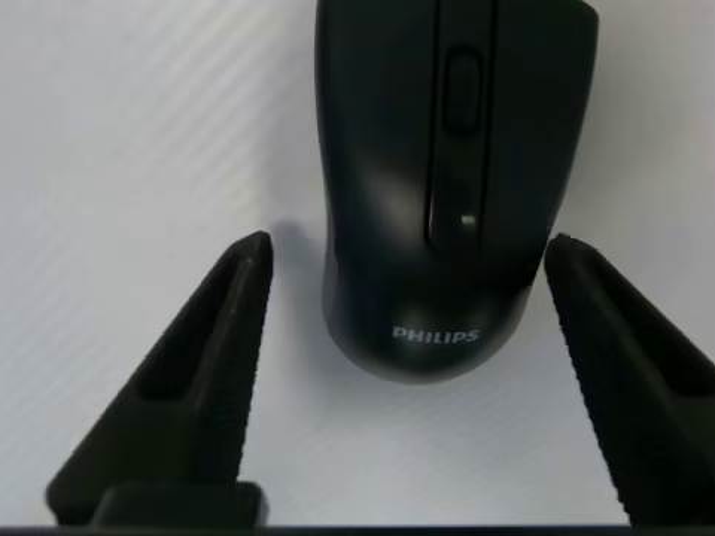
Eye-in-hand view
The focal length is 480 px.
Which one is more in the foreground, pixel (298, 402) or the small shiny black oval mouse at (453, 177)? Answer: small shiny black oval mouse at (453, 177)
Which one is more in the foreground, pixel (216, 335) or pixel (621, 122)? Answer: pixel (216, 335)
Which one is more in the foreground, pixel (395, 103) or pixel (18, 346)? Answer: pixel (395, 103)
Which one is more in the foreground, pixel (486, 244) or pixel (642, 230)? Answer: pixel (486, 244)
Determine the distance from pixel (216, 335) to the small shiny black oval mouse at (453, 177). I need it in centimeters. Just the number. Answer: 5.5
